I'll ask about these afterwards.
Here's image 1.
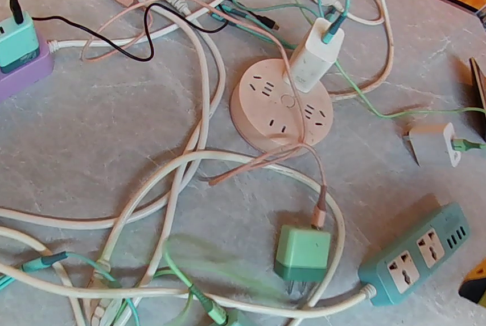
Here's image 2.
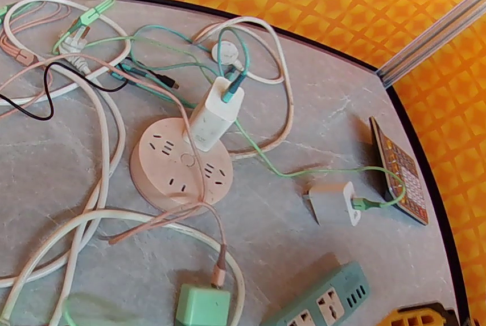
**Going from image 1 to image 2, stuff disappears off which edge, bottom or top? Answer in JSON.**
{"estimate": "bottom"}

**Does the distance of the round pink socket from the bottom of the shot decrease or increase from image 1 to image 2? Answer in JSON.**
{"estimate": "decrease"}

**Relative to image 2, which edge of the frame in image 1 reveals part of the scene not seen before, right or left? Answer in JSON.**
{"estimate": "left"}

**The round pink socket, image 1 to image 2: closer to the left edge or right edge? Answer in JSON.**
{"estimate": "left edge"}

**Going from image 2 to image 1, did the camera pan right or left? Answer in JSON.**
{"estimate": "left"}

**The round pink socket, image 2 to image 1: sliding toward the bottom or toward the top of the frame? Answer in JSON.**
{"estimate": "toward the top"}

